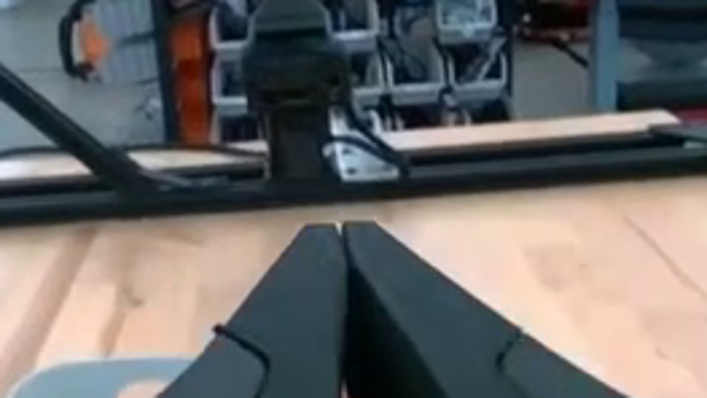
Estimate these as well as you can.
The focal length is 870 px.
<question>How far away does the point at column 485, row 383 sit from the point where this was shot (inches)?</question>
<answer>Depth: 2.7 inches.</answer>
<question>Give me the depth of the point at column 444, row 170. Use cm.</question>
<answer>76.8 centimetres from the camera.</answer>
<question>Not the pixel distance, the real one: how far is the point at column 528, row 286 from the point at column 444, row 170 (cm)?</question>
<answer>Around 18.5 centimetres, point to point.</answer>
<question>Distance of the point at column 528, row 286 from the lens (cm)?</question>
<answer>60.7 centimetres or so.</answer>
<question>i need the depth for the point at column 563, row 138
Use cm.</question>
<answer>Looks like 82.8 centimetres.</answer>
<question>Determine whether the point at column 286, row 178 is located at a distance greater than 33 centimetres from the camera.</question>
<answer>yep</answer>
